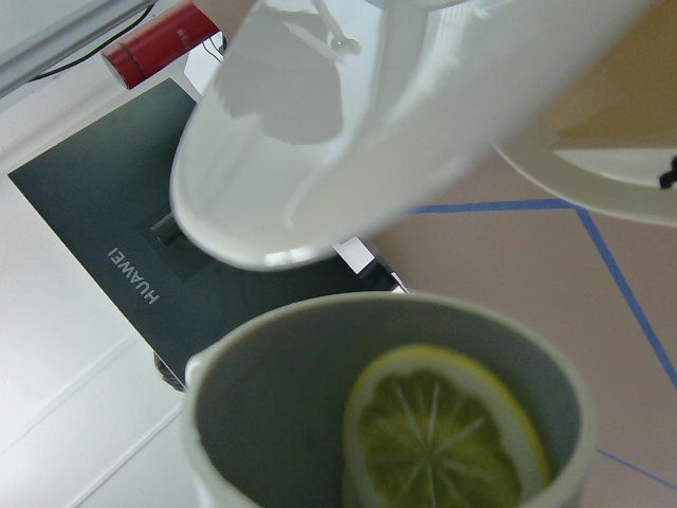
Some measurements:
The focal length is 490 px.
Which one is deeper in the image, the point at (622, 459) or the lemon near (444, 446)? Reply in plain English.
Out of the lemon near (444, 446) and the point at (622, 459), the one further from the camera is the point at (622, 459).

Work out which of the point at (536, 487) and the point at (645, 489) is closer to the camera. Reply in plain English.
Comparing the point at (536, 487) and the point at (645, 489), the smaller distance from the camera belongs to the point at (536, 487).

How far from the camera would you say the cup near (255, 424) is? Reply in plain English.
In this image, the depth of the cup near (255, 424) is roughly 13.9 centimetres.

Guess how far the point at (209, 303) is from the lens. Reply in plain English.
The camera's distance to the point at (209, 303) comes out to 75.4 centimetres.

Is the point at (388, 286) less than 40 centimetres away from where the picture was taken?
Nope.

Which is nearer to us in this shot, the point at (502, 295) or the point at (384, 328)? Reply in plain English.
Checking the point at (502, 295) against the point at (384, 328), the one with less depth is the point at (384, 328).

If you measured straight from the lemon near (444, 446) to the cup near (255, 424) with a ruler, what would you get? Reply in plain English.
The lemon near (444, 446) and the cup near (255, 424) sit about 5.4 centimetres from each other.

